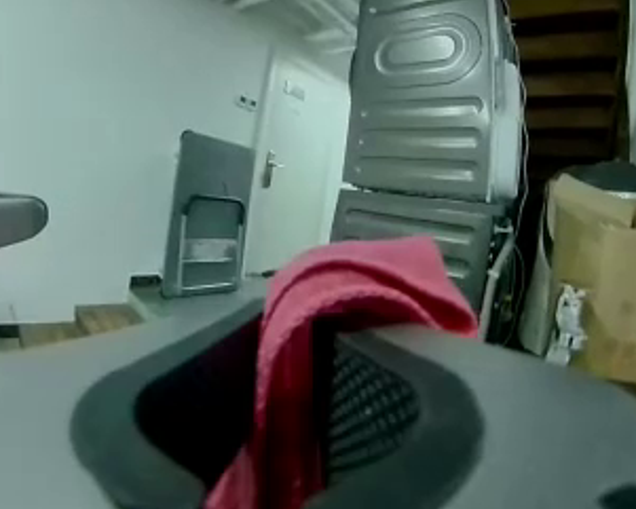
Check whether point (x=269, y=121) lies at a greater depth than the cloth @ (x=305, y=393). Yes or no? yes
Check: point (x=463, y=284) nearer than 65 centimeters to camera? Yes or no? no
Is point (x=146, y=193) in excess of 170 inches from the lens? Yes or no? no
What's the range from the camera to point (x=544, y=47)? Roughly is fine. The range from the camera to point (x=544, y=47) is 141 centimeters.
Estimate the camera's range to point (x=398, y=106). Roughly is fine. Looking through the camera, point (x=398, y=106) is about 92 centimeters away.
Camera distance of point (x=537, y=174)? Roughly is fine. The range from the camera to point (x=537, y=174) is 216 centimeters.
